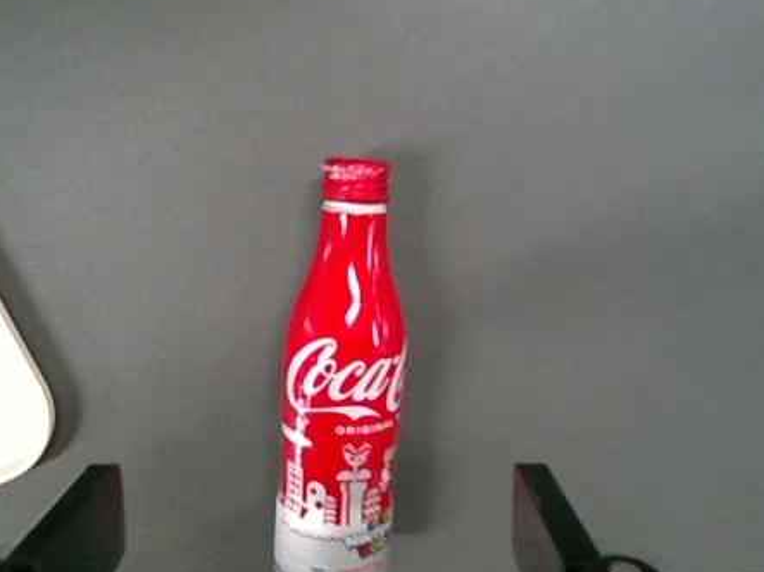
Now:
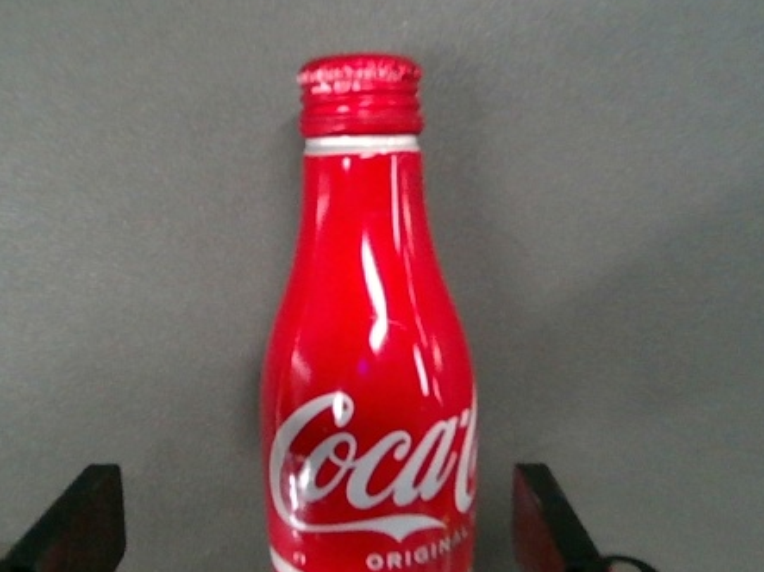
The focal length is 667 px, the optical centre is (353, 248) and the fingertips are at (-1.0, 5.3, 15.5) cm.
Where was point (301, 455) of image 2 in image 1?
[305, 371]
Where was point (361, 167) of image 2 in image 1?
[352, 220]
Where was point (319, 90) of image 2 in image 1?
[333, 176]
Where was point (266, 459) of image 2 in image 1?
[285, 371]
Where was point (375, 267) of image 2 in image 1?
[355, 277]
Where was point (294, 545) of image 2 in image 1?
[295, 419]
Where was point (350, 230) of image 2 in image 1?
[343, 255]
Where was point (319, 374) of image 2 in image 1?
[319, 330]
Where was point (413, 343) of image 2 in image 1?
[372, 319]
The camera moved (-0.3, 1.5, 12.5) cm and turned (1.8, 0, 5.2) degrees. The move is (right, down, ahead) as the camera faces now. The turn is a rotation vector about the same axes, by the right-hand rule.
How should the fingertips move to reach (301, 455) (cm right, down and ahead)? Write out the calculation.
Same point in image 1: (305, 371)
Lens distortion: small
Without the rotation = (305, 371) rotated by (-1.8, 0, -5.2) degrees = (317, 397)
Parallax in y = 397 - 455 = -58 px
Pixels from centre = 397 - 248 = 149 px
Depth = (focal length · move down - pixels from centre · move ahead) / parallax = (667 · 1.5 - 149 · 12.5) / (-58) = (1000.5 - 1862.5) / (-58) = -862 / (-58) = 14.9 cm
Right of the camera = (x - centre x) · depth / focal length = (301 - 353) · 14.9 / 667 = -1.2 cm
Down from the camera = (y - centre y) · depth / focal length = (455 - 248) · 14.9 / 667 = 4.6 cm
From the fingertips = (right, down, depth) - fingertips = (-1.2, 4.6, 14.9) - (-1.0, 5.3, 15.5) = (-0.2, -0.7, -0.6) cm
Between the fingers? yes
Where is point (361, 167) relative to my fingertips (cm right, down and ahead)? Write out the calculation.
Same point in image 1: (352, 220)
Lens distortion: small
Without the rotation = (352, 220) rotated by (-1.8, 0, -5.2) degrees = (350, 241)
Parallax in y = 241 - 167 = 74 px
Pixels from centre = 241 - 248 = -7 px
Depth = (focal length · move down - pixels from centre · move ahead) / parallax = (667 · 1.5 - (-7) · 12.5) / 74 = (1000.5 - (-87.5)) / 74 = 1088 / 74 = 14.7 cm
Right of the camera = (x - centre x) · depth / focal length = (361 - 353) · 14.7 / 667 = 0.2 cm
Down from the camera = (y - centre y) · depth / focal length = (167 - 248) · 14.7 / 667 = -1.8 cm
From the fingertips = (right, down, depth) - fingertips = (0.2, -1.8, 14.7) - (-1.0, 5.3, 15.5) = (1.2, -7.1, -0.8) cm
Between the fingers? no
